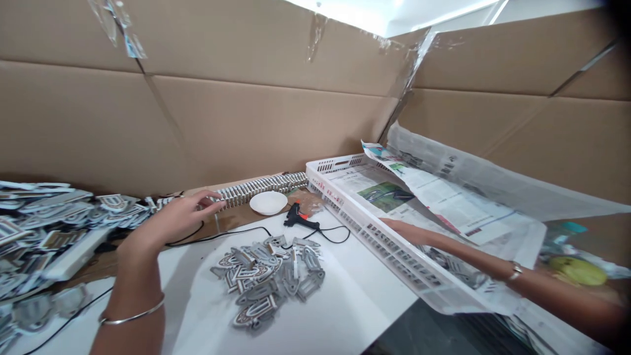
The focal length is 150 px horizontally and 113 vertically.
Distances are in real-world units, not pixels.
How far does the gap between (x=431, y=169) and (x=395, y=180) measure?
134 mm

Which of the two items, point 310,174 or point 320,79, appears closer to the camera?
point 320,79

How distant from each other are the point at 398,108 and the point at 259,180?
2.378 ft

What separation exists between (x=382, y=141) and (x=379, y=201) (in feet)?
1.466

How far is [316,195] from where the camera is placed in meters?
0.577

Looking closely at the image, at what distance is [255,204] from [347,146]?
0.512m

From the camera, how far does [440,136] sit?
0.566m

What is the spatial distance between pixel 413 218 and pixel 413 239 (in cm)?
20.3

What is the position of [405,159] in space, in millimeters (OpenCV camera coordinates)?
(421, -97, 673)

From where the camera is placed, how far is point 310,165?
1.936 ft

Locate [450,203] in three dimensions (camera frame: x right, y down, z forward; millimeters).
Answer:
(435, 109, 476)

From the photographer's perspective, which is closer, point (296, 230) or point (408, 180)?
point (296, 230)

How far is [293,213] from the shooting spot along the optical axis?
0.496 meters

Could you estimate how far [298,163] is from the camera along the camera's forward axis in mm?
643

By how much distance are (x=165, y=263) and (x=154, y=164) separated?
12.38 inches

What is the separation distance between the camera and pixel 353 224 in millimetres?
481

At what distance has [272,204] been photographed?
1.653 ft

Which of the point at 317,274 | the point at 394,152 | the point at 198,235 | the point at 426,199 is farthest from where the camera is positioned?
the point at 394,152

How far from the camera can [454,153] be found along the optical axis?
1.452ft

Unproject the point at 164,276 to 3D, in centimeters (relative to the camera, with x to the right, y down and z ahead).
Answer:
(-31.3, 28.6, 33.3)

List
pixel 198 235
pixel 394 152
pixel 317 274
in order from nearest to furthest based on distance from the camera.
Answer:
pixel 317 274 < pixel 198 235 < pixel 394 152

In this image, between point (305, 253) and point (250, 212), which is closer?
point (305, 253)

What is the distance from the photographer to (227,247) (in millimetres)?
405
